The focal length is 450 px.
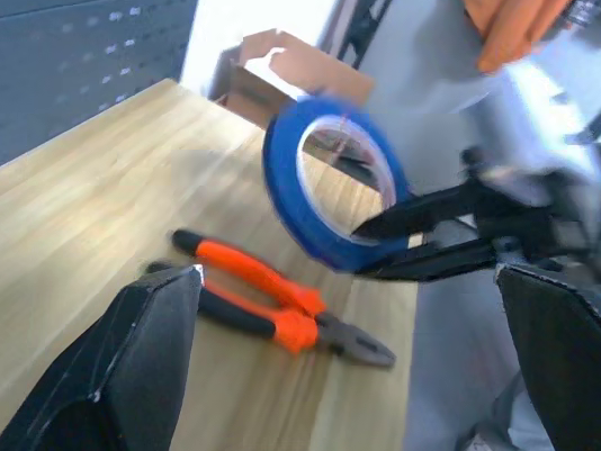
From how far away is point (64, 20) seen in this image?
0.307 metres

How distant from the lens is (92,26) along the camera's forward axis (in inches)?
13.19

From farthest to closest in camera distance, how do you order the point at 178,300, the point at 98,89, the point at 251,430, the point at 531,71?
the point at 98,89, the point at 251,430, the point at 531,71, the point at 178,300

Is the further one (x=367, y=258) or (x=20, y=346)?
(x=367, y=258)

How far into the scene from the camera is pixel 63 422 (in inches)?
2.24

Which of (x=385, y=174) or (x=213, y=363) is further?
(x=385, y=174)

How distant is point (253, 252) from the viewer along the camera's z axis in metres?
0.316

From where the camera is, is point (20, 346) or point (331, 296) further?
point (331, 296)

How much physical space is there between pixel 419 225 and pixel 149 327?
196mm

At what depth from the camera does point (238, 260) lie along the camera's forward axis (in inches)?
11.34

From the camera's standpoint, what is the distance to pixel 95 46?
13.49 inches

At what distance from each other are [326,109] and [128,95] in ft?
0.716

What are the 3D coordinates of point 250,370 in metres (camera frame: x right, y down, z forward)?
(-0.028, 0.081, 0.245)

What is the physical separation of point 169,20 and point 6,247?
29.3 cm

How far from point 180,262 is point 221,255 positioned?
2.6cm

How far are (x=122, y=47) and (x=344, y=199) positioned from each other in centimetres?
23.2

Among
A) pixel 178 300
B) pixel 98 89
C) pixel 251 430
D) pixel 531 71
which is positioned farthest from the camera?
pixel 98 89

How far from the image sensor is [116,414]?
0.062 meters

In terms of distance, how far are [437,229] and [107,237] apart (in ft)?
0.663

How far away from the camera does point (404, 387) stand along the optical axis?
10.97 inches

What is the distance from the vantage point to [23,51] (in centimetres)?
28.0

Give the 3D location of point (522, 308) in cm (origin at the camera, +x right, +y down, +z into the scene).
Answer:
(4.7, 1.8, 9.2)

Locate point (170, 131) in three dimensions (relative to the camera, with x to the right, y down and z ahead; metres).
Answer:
(-0.112, -0.081, 0.389)
